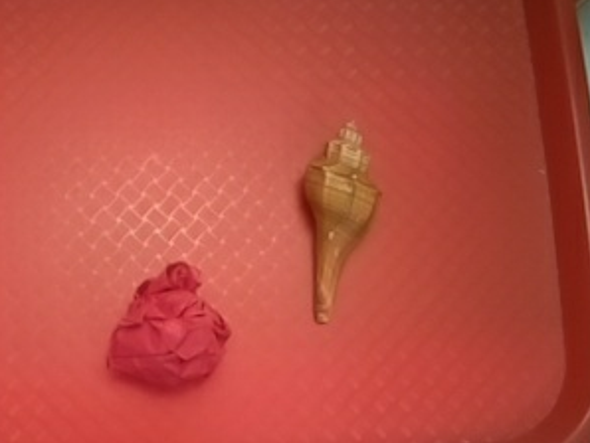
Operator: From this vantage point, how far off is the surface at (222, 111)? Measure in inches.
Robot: 12.3 in
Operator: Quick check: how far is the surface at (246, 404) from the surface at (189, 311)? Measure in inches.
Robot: 1.9 in
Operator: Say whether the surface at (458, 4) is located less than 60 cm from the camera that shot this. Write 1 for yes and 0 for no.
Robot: 1
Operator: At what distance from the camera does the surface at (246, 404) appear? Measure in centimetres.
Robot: 28.3 cm
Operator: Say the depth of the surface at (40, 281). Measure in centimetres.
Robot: 27.7 cm
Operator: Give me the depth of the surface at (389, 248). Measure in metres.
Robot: 0.313 m
